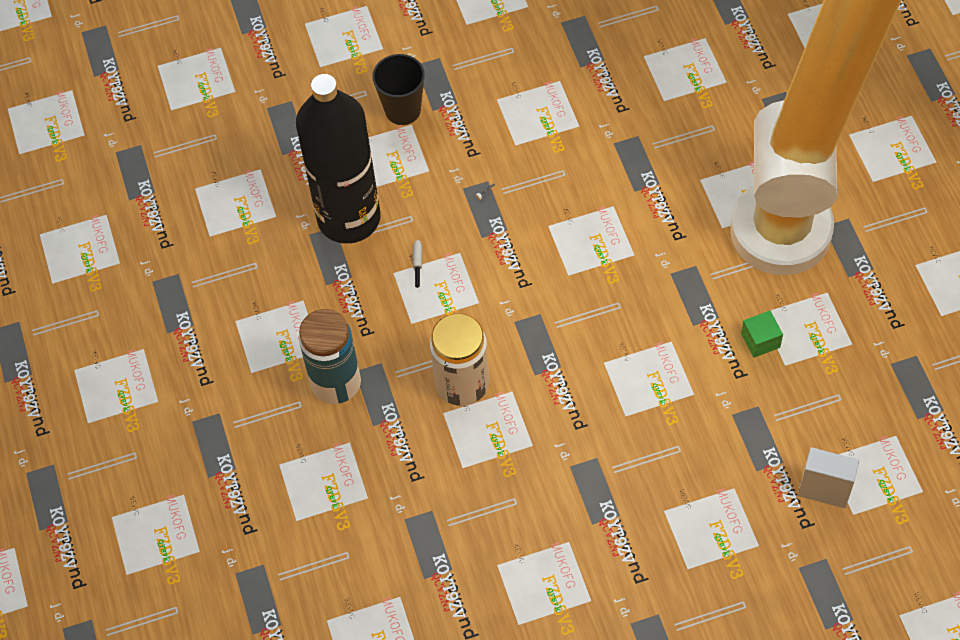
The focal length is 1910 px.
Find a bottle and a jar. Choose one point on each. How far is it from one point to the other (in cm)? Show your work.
Bottle: at (338, 163), depth ≈ 241.6 cm
Jar: at (329, 356), depth ≈ 236.1 cm
Difference across the image ≈ 24.3 cm
Depth difference = 241.6 - 236.1 = 5.5 cm
Straight-line distance = sqrt(difference across the image^2 + depth difference^2) = sqrt(24.3^2 + 5.5^2) = 24.9 cm
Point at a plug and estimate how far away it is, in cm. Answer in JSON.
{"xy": [417, 261], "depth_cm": 256.0}
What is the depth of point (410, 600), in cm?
234.8
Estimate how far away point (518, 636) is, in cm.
232.1
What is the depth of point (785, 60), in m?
2.706
